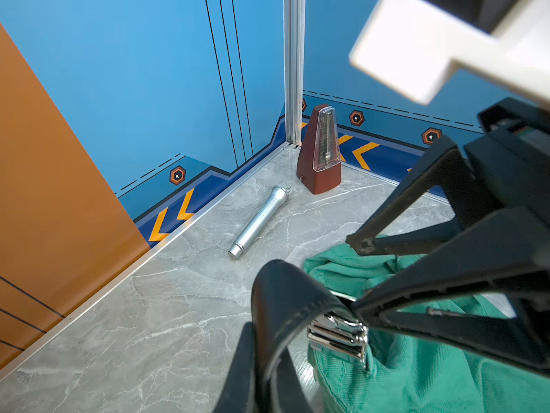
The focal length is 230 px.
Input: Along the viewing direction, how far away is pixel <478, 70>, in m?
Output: 0.070 m
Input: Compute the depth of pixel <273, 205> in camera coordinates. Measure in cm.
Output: 57.8 cm
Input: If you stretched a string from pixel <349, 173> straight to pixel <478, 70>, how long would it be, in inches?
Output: 25.5 in
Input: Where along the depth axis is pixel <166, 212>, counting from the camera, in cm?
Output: 56.6 cm
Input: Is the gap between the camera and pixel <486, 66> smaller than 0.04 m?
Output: no
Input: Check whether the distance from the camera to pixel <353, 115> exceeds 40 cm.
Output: yes
